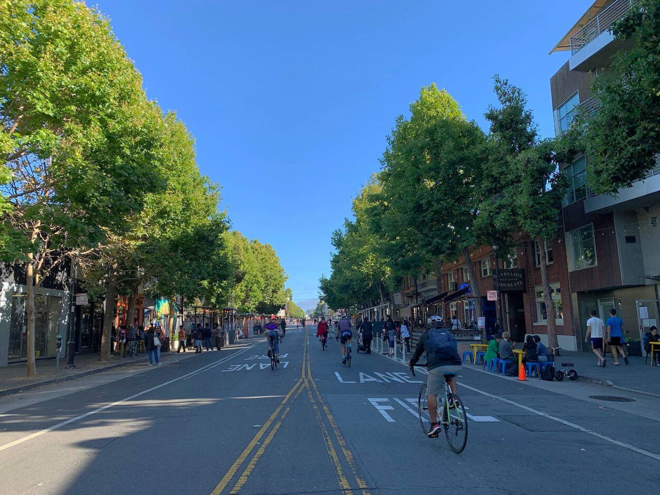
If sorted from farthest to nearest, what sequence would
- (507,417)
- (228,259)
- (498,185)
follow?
(228,259)
(498,185)
(507,417)

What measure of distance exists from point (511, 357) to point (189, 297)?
2012 cm

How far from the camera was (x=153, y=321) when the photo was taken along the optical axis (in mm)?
40062

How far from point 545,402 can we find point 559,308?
16.9 m

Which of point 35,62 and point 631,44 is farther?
point 631,44

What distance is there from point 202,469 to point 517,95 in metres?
20.5

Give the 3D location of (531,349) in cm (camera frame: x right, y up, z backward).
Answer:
(632, -318, -1485)

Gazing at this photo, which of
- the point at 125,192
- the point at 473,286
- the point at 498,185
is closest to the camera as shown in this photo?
the point at 125,192

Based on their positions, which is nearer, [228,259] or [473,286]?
[473,286]

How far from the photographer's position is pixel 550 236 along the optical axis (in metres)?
20.2

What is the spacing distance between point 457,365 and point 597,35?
63.2ft

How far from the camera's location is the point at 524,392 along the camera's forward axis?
11.9 meters

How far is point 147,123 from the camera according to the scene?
16.8 metres

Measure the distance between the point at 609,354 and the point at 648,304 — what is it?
2.69 m

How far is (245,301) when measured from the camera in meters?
67.4

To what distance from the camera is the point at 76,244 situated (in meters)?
14.9

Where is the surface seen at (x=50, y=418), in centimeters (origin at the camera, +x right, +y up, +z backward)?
(-564, -346, -957)

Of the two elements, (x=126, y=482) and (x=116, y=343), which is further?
(x=116, y=343)

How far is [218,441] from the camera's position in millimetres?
6996

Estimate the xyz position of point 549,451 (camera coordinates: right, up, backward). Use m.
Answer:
(2.98, -2.77, -6.43)

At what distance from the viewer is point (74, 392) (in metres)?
13.7

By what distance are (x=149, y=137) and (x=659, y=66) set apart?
14219mm

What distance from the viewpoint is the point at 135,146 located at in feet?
51.0
